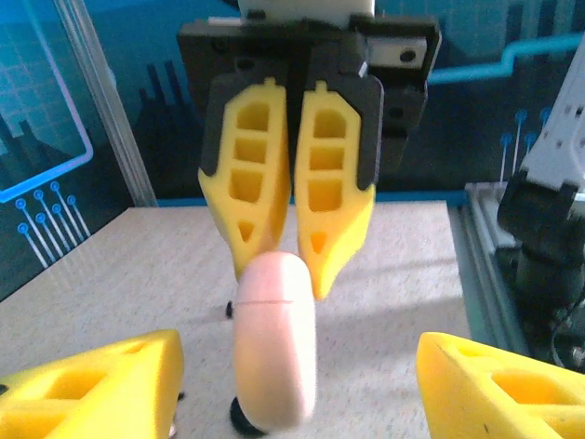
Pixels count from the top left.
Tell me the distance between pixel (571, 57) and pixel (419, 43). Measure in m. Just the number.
0.588
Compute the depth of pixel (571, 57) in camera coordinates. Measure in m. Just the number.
0.545
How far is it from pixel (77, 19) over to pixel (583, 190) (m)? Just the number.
0.864
